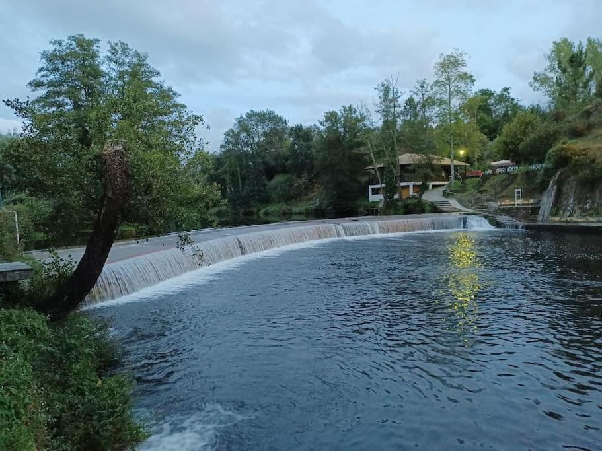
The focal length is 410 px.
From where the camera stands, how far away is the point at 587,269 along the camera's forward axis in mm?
12602

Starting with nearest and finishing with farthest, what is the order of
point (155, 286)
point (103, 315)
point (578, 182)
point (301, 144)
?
point (103, 315)
point (155, 286)
point (578, 182)
point (301, 144)

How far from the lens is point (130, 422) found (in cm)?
442

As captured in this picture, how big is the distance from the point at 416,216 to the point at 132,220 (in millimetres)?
25055

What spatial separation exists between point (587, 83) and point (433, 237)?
31.2 m

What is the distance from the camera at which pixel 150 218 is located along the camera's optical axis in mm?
6629

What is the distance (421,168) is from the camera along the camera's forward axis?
125ft

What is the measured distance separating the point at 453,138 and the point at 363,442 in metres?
37.4

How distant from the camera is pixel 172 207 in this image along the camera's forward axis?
22.1ft

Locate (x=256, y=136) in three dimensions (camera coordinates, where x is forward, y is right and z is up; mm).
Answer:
(66375, -7249, 14392)

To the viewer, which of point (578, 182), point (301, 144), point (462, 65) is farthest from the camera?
point (301, 144)

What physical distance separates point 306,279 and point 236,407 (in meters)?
7.28

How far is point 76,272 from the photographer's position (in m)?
6.68

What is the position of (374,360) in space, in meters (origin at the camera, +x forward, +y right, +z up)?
(6.46, 1.15, -2.12)

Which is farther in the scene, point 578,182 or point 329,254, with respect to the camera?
point 578,182

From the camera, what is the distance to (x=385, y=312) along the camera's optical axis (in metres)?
8.87

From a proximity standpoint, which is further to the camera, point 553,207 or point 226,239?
point 553,207

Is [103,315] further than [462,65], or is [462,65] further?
[462,65]

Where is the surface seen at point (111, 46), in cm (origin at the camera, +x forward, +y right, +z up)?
(3122, -1439, 1359)

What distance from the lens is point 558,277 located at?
1170 centimetres

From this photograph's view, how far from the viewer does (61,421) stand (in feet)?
13.0

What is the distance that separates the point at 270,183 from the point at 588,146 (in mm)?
42567

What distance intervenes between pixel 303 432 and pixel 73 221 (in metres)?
5.34
